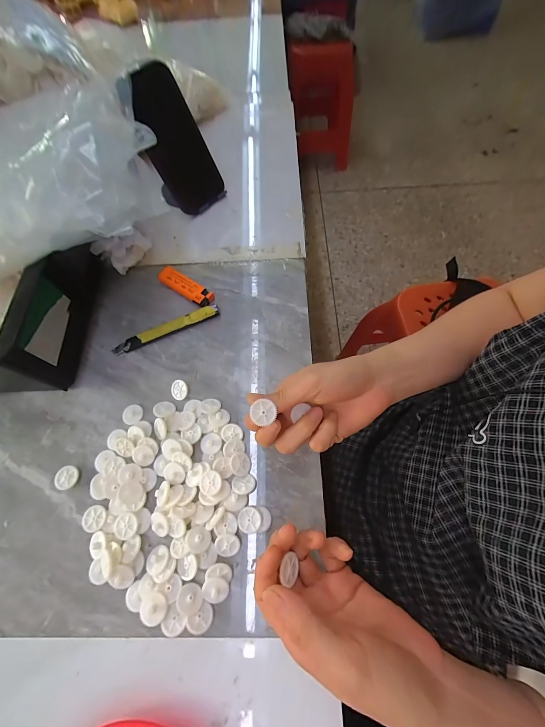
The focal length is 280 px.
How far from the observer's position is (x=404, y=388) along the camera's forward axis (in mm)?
261

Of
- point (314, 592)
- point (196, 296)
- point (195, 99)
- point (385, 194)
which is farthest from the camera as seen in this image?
point (385, 194)

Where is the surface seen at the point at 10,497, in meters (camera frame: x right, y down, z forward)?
(-0.264, 0.135, 0.287)

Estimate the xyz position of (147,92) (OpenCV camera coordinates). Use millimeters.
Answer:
(-149, -323, 340)

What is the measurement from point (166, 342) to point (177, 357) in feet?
0.089

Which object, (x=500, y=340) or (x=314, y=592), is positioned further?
(x=500, y=340)

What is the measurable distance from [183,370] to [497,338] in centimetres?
31.2

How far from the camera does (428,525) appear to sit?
29.0 centimetres

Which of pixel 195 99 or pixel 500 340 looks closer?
pixel 500 340

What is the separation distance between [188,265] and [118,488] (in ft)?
0.932

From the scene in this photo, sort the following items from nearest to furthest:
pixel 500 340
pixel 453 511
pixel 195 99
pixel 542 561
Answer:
pixel 542 561 < pixel 500 340 < pixel 453 511 < pixel 195 99

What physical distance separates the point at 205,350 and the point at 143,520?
18.4 cm

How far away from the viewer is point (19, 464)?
0.298 meters

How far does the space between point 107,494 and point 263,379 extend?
0.620 ft

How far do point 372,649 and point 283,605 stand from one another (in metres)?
0.056

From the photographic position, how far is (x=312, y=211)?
1591 mm

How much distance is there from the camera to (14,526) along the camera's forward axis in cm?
27.6

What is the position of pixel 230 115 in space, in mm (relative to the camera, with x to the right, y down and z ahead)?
(-82, -481, 553)

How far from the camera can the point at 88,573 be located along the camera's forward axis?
25.6 centimetres

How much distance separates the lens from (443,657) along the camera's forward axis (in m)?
0.185

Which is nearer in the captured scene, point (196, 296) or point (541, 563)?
point (541, 563)

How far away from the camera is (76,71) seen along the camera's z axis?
0.380 meters

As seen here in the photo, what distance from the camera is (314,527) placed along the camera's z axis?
260 millimetres
